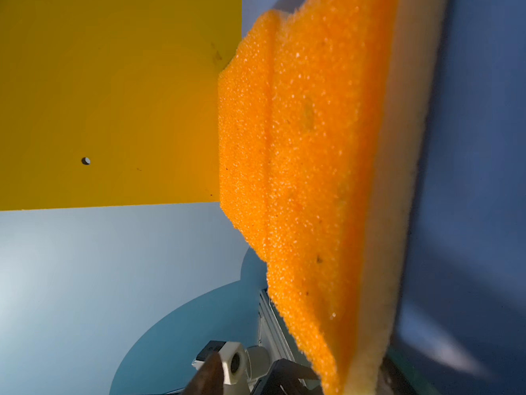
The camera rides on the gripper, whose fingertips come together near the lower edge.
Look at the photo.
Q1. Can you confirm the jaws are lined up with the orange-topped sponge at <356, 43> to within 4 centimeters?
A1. nope

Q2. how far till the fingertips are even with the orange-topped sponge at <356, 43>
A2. 1.3 centimeters

